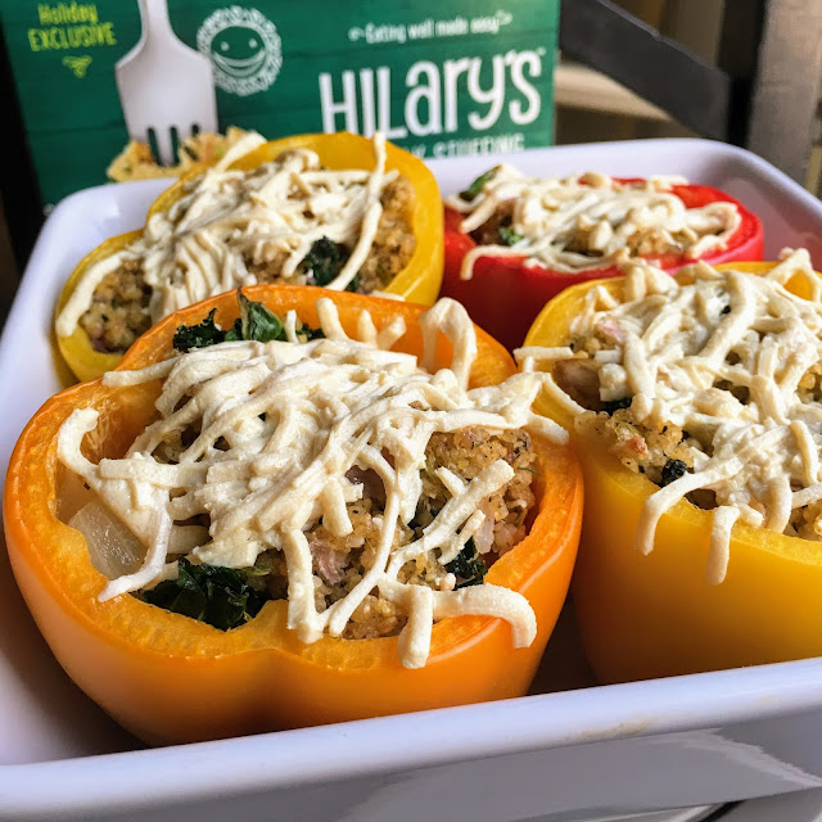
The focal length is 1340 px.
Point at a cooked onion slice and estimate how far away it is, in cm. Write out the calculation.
Pixel: (108, 541)
Edges: (82, 507), (132, 572)
Span in pixels = sqrt((132 - 82)^2 + (572 - 507)^2) = 82 px
Actual span: about 1.3 cm
Depth = focal length * actual span / span in pixels = 1340 * 1.3 / 82 = 21.2 cm
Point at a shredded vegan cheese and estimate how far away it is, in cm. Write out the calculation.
Pixel: (308, 464)
Edges: (58, 456), (563, 441)
Span in pixels = sqrt((563 - 58)^2 + (456 - 441)^2) = 505 px
Actual span: about 8.2 cm
Depth = focal length * actual span / span in pixels = 1340 * 8.2 / 505 = 21.8 cm
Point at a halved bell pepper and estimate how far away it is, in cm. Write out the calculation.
Pixel: (261, 655)
Edges: (9, 552), (559, 604)
Span in pixels = sqrt((559 - 9)^2 + (604 - 552)^2) = 552 px
Actual span: about 8.6 cm
Depth = focal length * actual span / span in pixels = 1340 * 8.6 / 552 = 20.9 cm
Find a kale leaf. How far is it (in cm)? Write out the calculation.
Pixel: (240, 328)
Edges: (175, 334), (320, 329)
Span in pixels = sqrt((320 - 175)^2 + (334 - 329)^2) = 145 px
Actual span: about 2.7 cm
Depth = focal length * actual span / span in pixels = 1340 * 2.7 / 145 = 25.0 cm
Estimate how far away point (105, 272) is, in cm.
29.4
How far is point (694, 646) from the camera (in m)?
0.233
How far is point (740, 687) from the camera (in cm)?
19.8
